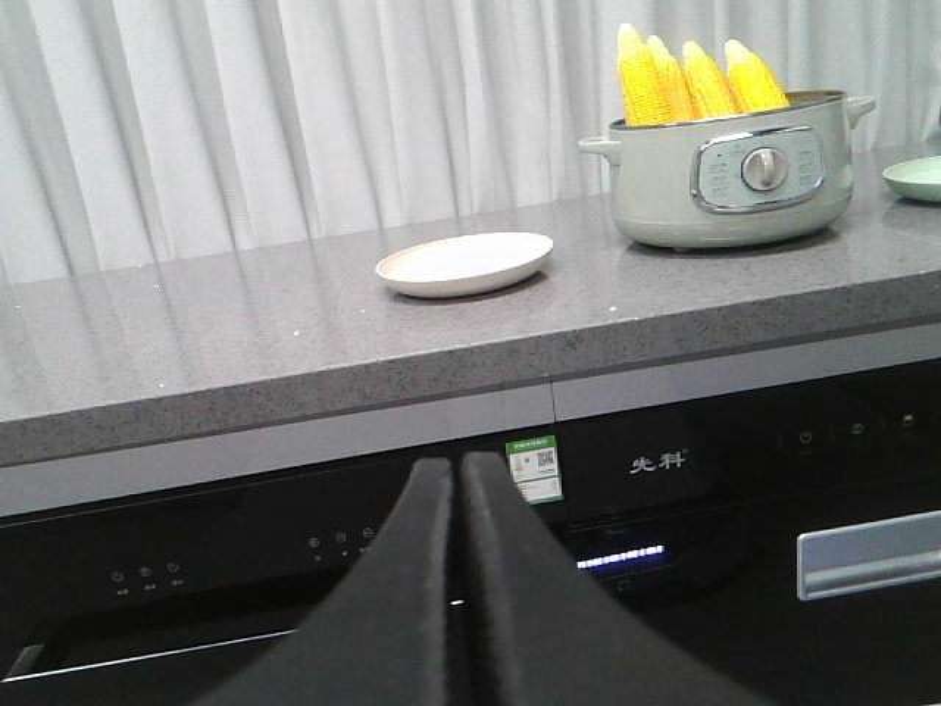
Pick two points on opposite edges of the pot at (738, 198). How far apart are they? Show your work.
Real size ≈ 12.5 cm
Edge pixels: (725, 117), (746, 245)
Apparent size = √((746 - 725)² + (245 - 117)²) = 130 px
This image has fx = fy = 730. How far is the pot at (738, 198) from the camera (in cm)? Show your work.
Distance = focal length × real size / apparent size = 730 × 12.5 / 130 = 70.2 cm
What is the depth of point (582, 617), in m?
0.074
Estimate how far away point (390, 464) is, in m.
0.651
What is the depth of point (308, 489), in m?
0.653
